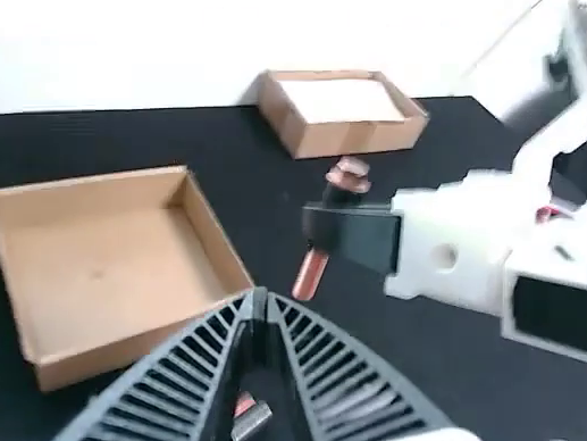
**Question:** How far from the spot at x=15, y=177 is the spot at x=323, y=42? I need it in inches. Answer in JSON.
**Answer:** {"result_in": 15}

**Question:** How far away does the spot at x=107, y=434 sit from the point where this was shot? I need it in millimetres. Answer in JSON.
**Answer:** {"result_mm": 82}

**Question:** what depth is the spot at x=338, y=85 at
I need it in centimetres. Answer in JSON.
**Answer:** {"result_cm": 71}

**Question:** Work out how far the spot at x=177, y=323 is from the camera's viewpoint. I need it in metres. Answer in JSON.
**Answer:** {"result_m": 0.38}

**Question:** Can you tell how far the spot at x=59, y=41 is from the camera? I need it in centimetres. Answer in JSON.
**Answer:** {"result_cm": 51}

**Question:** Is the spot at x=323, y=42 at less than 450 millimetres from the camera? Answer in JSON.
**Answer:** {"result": false}

